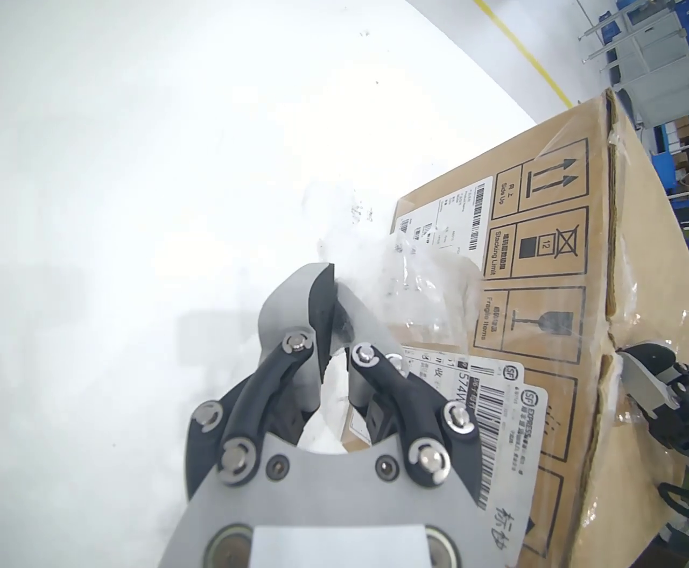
**The surface at column 269, row 362 — depth? Measure in inches. Roughly is fine.**
3 inches

**The box at pixel column 543, row 323 — depth? Measure in inches. Roughly is fine.**
5 inches

**The surface at column 360, row 15 — depth? Measure in inches. Roughly is fine.**
10 inches

**The surface at column 605, row 154 — depth? Measure in inches. Roughly is fine.**
4 inches

**The surface at column 399, row 109 — depth? Measure in inches. Roughly is fine.**
11 inches

**The surface at column 454, row 191 — depth? Measure in inches. Roughly is fine.**
7 inches

**What's the depth to the surface at column 398, row 52? Measure in inches. Roughly is fine.**
11 inches

**More than 4 inches between the camera and the surface at column 218, row 323?**
yes

